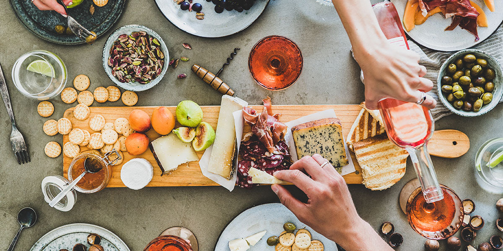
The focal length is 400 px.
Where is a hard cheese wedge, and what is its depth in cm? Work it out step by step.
Location: (224, 138)
Endpoints: (219, 175), (232, 97)
Size in the image = √((232 - 219)² + (175 - 97)²) = 79 px
Physical size ≈ 13.3 cm
Distance from the camera = focal length × physical size / size in the image = 400 × 13.3 / 79 = 67.3 cm
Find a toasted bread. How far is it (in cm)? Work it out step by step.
Location: (380, 161)
Endpoints: (367, 138), (392, 185)
Size in the image = √((392 - 367)² + (185 - 138)²) = 53 px
Physical size ≈ 8.8 cm
Distance from the camera = focal length × physical size / size in the image = 400 × 8.8 / 53 = 66.4 cm
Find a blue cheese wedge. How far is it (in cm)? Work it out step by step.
Location: (321, 141)
Endpoints: (292, 127), (347, 157)
Size in the image = √((347 - 292)² + (157 - 127)²) = 63 px
Physical size ≈ 10.4 cm
Distance from the camera = focal length × physical size / size in the image = 400 × 10.4 / 63 = 66.0 cm
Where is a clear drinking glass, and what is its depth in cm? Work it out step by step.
Location: (39, 80)
Endpoints: (12, 72), (66, 78)
Size in the image = √((66 - 12)² + (78 - 72)²) = 54 px
Physical size ≈ 9.2 cm
Distance from the camera = focal length × physical size / size in the image = 400 × 9.2 / 54 = 68.1 cm
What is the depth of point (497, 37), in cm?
69.0
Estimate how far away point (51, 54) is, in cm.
68.2
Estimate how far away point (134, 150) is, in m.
0.66
